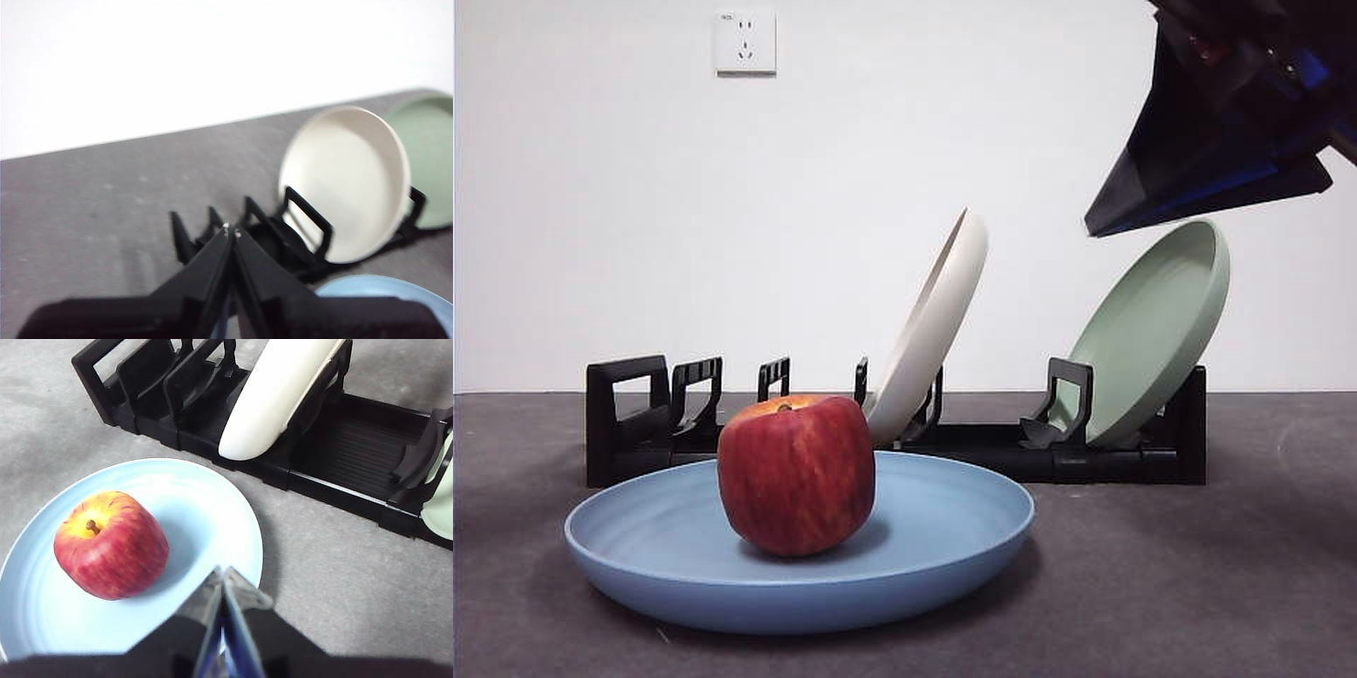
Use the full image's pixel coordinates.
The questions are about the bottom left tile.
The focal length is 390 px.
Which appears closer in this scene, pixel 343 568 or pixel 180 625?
pixel 180 625

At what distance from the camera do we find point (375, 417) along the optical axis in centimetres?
35.3

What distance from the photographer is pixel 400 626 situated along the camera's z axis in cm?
25.7

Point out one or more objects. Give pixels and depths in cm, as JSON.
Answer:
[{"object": "blue plate", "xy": [200, 513], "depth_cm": 32.9}, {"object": "apple", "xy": [111, 544], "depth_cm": 24.4}]

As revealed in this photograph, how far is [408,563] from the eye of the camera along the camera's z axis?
0.920 feet

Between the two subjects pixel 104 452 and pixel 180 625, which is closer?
pixel 180 625

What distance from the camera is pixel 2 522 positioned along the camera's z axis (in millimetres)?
363

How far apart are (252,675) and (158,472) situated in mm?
281

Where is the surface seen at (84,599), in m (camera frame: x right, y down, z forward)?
(-0.108, 0.069, 0.299)

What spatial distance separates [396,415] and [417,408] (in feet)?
0.123

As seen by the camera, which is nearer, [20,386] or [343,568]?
[343,568]

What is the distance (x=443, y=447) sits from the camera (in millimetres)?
298

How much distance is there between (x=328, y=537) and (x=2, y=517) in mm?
293

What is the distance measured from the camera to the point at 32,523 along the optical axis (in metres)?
0.323

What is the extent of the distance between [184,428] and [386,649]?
25.0 cm

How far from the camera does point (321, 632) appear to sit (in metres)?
0.263

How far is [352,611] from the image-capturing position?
0.877 ft

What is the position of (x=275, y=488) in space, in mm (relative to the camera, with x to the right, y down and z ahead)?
(42, -18, 338)
